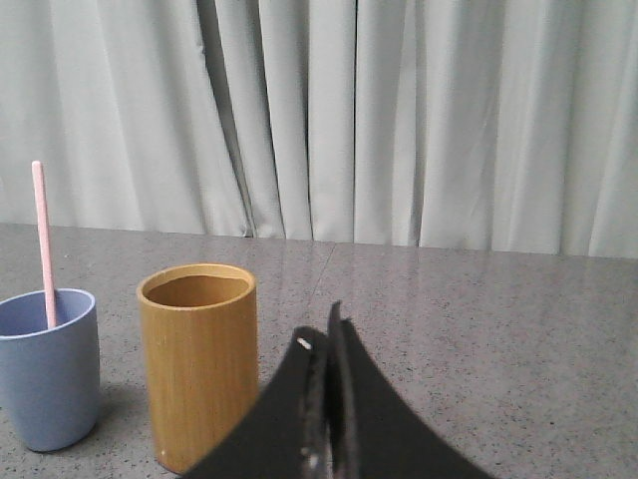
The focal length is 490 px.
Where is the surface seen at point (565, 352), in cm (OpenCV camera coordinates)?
(25.4, 12.6, 50.2)

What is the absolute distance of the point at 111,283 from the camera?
674 mm

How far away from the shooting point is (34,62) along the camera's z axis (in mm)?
845

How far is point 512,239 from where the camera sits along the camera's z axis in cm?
78.0

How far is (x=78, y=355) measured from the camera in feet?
1.181

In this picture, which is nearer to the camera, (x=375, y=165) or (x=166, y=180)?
(x=375, y=165)

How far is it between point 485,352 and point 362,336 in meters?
0.127

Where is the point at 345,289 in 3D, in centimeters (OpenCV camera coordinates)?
(3.9, 8.2, 64.9)

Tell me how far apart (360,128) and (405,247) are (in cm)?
20.7

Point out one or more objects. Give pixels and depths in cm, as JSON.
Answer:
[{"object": "chopstick", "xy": [43, 242], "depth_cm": 39.4}, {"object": "bamboo cylinder", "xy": [200, 357], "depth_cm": 32.1}, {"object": "blue cup", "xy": [46, 366], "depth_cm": 34.4}]

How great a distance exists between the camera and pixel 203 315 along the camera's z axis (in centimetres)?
31.3

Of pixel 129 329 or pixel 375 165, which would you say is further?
pixel 375 165

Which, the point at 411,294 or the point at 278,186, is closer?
the point at 411,294

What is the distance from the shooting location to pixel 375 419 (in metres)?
0.074

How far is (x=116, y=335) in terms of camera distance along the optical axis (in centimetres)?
53.9

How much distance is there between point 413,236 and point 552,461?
0.485 m

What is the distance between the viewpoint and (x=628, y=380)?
0.457 meters

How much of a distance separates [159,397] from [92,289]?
0.373 metres
